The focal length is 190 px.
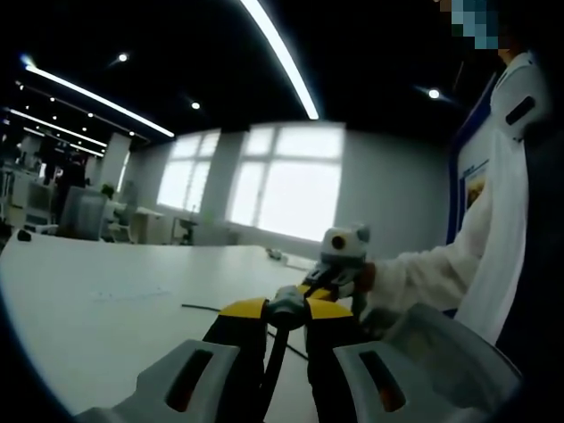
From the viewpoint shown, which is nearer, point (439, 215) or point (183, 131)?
point (439, 215)

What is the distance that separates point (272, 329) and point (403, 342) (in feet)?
1.22

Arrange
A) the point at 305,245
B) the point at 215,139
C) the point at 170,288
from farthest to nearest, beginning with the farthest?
the point at 215,139 → the point at 305,245 → the point at 170,288

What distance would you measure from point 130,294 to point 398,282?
70.1 centimetres

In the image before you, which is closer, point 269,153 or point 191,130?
point 269,153

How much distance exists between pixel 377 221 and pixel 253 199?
5.651 feet

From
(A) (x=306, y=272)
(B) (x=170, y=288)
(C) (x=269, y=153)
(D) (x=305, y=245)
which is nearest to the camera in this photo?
(B) (x=170, y=288)

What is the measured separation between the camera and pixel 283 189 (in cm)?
259.9

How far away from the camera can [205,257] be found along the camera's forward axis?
1104mm

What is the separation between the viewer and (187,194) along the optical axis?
3275mm

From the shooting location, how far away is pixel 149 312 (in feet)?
1.18

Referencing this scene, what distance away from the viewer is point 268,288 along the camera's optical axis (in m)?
0.83

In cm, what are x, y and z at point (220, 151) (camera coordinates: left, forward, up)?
(108.1, 310.4, 106.6)

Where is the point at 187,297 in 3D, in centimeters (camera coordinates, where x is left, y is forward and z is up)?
(31.9, 53.4, -29.0)

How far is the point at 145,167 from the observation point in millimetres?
4083

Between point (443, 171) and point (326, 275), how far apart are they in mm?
2617

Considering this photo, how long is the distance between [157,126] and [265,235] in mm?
3127

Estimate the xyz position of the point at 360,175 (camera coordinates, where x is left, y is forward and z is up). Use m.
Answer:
(-0.986, 2.219, 0.460)

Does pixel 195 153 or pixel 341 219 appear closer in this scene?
pixel 341 219

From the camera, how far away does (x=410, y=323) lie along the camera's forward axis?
0.22 m

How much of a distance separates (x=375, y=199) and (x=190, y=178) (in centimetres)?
318.3

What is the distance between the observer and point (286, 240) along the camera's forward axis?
8.159 ft

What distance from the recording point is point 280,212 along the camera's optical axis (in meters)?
2.57
